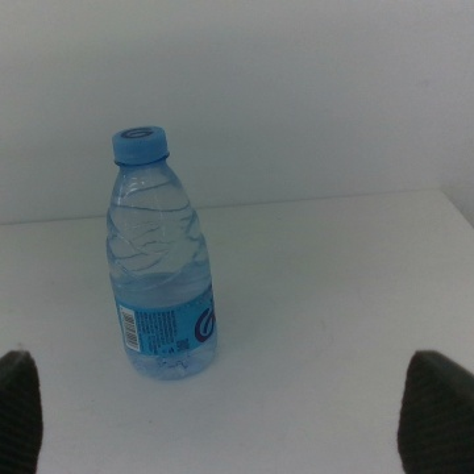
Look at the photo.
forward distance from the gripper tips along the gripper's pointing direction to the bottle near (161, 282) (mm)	226
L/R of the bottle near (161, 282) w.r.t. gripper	left
